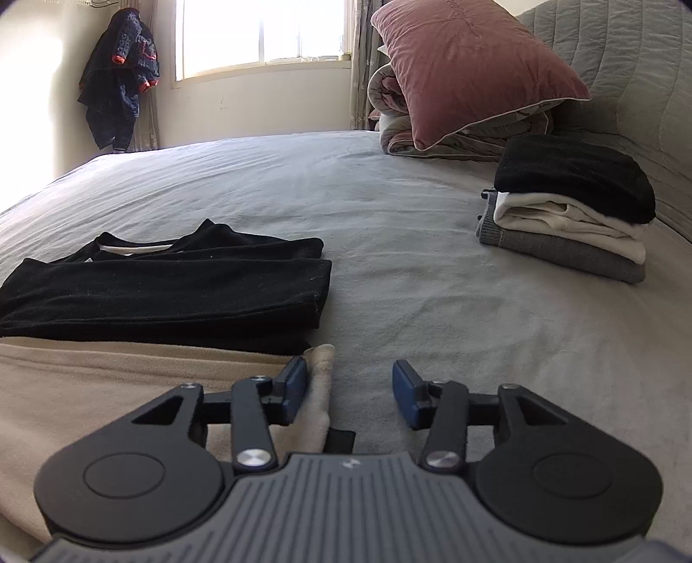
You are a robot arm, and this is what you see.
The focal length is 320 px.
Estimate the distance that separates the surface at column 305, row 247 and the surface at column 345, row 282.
5.5 centimetres.
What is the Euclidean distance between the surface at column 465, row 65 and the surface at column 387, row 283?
54.1 centimetres.
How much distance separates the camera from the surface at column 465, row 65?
49.7 centimetres.
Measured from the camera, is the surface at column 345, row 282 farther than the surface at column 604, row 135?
No.
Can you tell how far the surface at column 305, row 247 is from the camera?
27.7 centimetres.
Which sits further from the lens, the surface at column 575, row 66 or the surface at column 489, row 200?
The surface at column 575, row 66.
